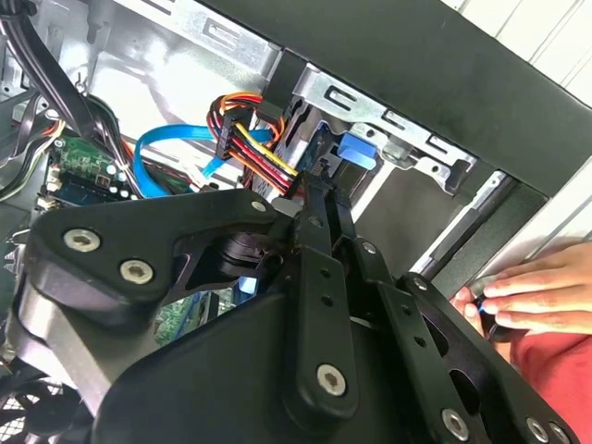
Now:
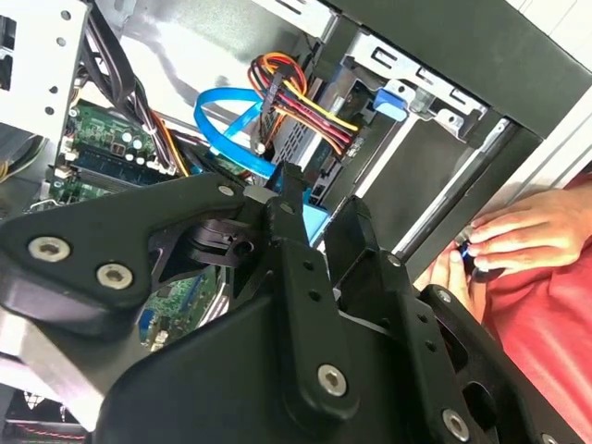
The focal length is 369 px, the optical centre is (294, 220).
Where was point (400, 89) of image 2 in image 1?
[369, 133]
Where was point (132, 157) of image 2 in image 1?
[116, 190]
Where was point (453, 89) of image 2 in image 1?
[430, 135]
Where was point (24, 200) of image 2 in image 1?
[11, 227]
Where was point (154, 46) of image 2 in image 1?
[144, 79]
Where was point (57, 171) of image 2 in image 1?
[40, 201]
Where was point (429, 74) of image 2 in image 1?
[398, 118]
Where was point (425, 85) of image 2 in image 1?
[394, 130]
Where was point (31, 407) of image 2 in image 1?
out of view
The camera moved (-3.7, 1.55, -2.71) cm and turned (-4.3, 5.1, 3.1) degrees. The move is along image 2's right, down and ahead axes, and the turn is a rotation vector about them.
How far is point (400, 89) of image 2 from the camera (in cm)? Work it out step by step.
Match in image 1: (369, 133)
Lens distortion: small
With the camera's turn undone = (369, 133) rotated by (4.3, -5.1, -3.1) degrees = (331, 101)
Disparity in x = 331 - 400 = -69 px
Pixels from centre = 331 - 294 = 37 px
Depth = (focal length × move right - pixels from centre × move ahead) / disparity = (369 × (-3.7) - 37 × (-2.71)) / (-69) = (-1365.3 - (-100.27)) / (-69) = -1265.03 / (-69) = 18.3 cm
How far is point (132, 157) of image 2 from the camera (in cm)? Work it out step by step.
Match in image 1: (116, 190)
Lens distortion: small
With the camera's turn undone = (116, 190) rotated by (4.3, -5.1, -3.1) degrees = (70, 171)
Disparity in x = 70 - 132 = -62 px
Pixels from centre = 70 - 294 = -224 px
Depth = (focal length × move right - pixels from centre × move ahead) / disparity = (369 × (-3.7) - (-224) × (-2.71)) / (-62) = (-1365.3 - 607.04) / (-62) = -1972.34 / (-62) = 31.8 cm
